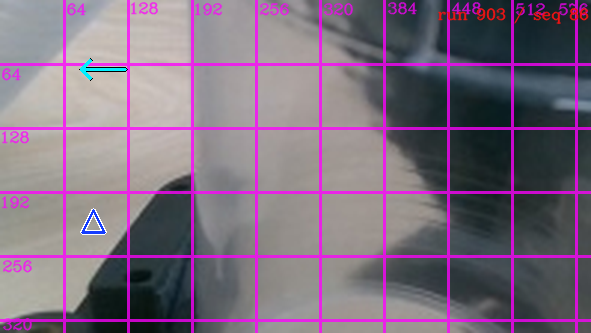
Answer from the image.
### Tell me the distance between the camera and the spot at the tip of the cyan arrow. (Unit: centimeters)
28.7 cm

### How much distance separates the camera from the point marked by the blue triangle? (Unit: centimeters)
24.9 cm

